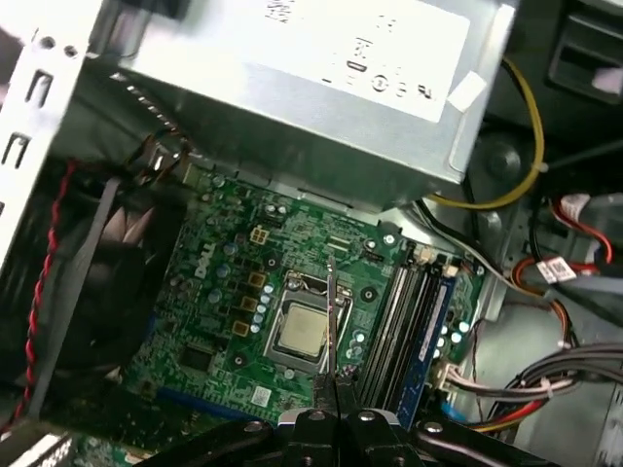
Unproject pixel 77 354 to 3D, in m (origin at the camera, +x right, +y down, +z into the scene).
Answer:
(-0.103, 0.051, 0.169)

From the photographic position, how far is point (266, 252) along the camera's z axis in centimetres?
28.2

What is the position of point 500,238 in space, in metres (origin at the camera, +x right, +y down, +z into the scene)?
(0.149, 0.000, 0.301)

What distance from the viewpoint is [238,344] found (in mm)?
279

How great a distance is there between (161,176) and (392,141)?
148mm

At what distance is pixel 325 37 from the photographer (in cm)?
14.3

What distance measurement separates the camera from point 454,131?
0.14 metres

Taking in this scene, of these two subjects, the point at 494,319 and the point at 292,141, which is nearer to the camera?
the point at 292,141

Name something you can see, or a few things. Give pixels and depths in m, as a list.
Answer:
- blue strip (432, 326): 0.264 m
- processor socket (296, 330): 0.276 m

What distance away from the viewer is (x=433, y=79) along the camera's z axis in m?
0.14

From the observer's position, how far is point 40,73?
12.4 cm

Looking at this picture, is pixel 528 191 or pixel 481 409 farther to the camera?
pixel 528 191

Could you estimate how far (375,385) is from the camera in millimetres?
280

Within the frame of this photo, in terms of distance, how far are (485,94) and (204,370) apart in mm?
244

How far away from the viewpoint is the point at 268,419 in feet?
0.91

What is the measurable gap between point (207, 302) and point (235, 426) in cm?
18.3

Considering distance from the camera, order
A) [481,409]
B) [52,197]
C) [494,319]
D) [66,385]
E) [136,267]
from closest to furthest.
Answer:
1. [52,197]
2. [66,385]
3. [136,267]
4. [481,409]
5. [494,319]

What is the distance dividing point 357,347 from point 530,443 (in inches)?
6.75
